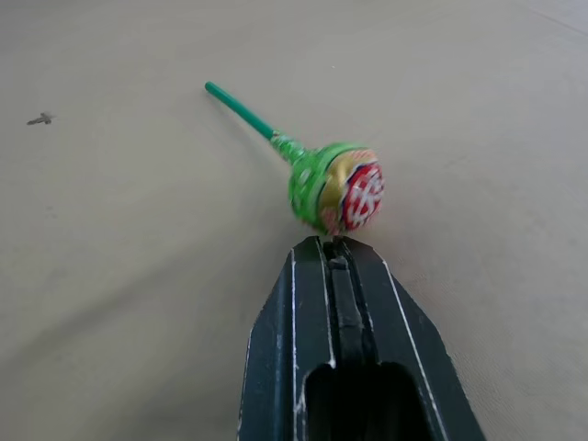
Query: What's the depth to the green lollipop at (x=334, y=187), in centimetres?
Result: Close to 8.9 centimetres.
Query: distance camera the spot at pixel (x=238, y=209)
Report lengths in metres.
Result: I'd estimate 0.113 metres.
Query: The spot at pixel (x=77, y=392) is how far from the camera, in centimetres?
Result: Around 8.3 centimetres.
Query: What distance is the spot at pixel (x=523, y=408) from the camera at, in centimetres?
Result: 7.3 centimetres or so.
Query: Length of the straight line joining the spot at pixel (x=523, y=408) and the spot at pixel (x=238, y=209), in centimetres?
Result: I get 8.6 centimetres.
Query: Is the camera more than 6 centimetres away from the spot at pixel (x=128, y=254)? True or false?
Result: True
